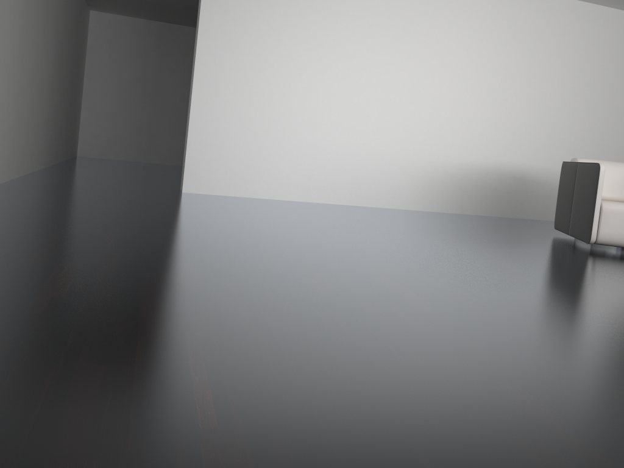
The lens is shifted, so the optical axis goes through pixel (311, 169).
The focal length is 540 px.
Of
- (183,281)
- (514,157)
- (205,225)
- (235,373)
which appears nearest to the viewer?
(235,373)

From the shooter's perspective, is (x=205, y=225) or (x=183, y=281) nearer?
(x=183, y=281)

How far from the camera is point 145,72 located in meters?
8.56

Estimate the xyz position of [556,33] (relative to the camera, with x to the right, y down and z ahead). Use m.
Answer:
(2.72, -1.51, 5.97)

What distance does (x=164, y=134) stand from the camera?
28.6ft

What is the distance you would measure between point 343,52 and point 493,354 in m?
4.07

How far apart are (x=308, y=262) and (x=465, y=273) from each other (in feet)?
2.67

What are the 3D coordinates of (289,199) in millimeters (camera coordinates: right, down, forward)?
(-223, 292, 5233)

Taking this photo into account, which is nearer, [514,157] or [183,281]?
[183,281]

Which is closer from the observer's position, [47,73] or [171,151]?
[47,73]

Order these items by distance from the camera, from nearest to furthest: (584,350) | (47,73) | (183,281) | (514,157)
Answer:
(584,350) < (183,281) < (47,73) < (514,157)

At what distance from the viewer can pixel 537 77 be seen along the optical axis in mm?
5935

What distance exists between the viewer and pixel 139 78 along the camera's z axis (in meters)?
8.54

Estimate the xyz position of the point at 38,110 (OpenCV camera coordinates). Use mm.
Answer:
(-2698, -583, 5297)

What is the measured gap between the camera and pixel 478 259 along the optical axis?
3142 mm

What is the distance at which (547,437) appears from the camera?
112 centimetres

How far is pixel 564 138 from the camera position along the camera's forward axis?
240 inches

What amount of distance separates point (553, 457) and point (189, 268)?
59.8 inches

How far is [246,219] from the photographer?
3.73 m

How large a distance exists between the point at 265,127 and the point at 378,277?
9.68 feet

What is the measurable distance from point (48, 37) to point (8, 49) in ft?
4.87

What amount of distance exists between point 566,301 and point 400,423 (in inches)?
60.1

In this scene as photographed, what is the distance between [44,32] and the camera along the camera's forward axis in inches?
205
